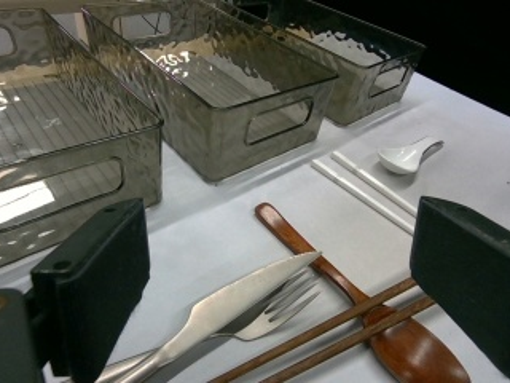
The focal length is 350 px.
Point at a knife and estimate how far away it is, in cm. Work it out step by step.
Position in the image: (214, 311)
Edges: (206, 298), (224, 325)
Size in pixels = sqrt((224 - 206)^2 + (325 - 298)^2) = 32 px
Physical size ≈ 1.9 cm
Depth = focal length * physical size / size in pixels = 350 * 1.9 / 32 = 20.8 cm
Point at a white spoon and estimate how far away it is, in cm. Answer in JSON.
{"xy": [402, 158], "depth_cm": 36.4}
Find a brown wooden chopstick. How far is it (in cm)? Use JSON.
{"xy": [262, 358], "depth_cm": 19.8}
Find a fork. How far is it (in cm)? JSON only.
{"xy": [268, 315], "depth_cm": 22.3}
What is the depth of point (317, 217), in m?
0.30
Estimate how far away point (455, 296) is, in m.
0.08
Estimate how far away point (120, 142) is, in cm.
22.1
